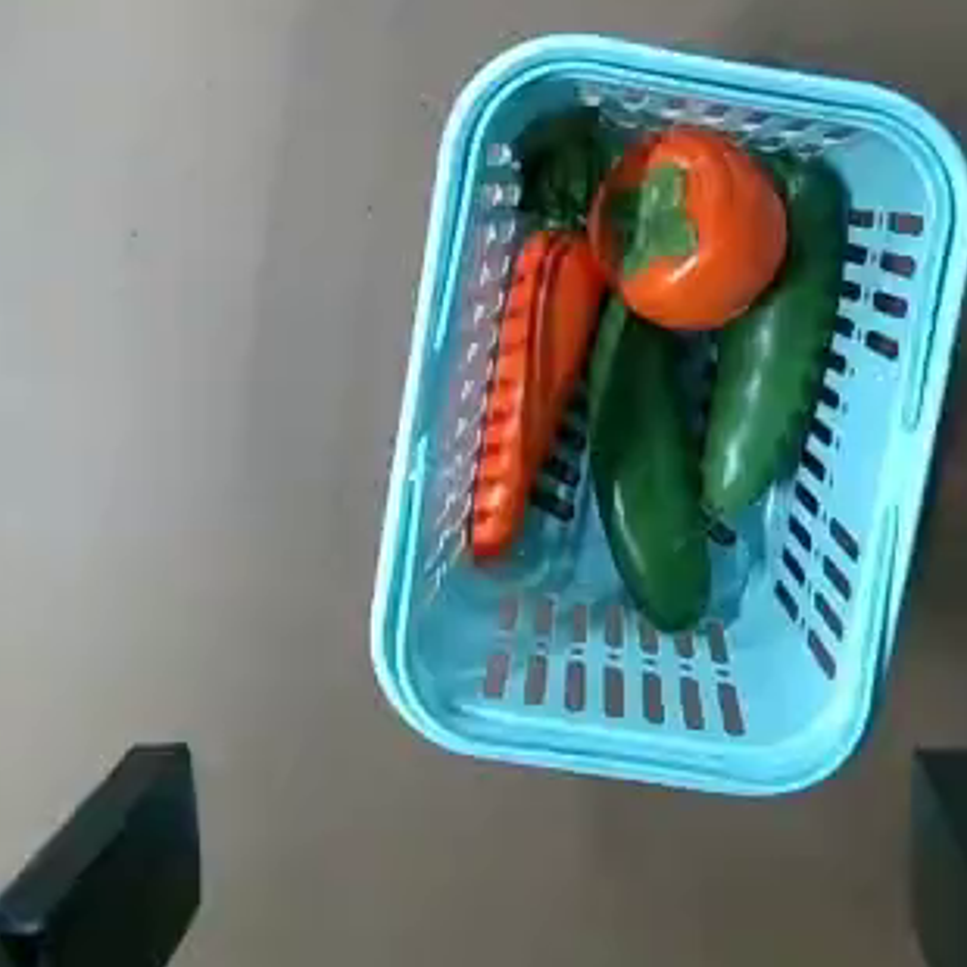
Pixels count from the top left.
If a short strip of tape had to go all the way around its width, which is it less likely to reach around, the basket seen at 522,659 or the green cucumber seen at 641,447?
The basket

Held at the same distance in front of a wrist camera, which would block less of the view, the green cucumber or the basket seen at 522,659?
The green cucumber

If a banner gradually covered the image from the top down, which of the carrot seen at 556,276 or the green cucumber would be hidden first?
The carrot

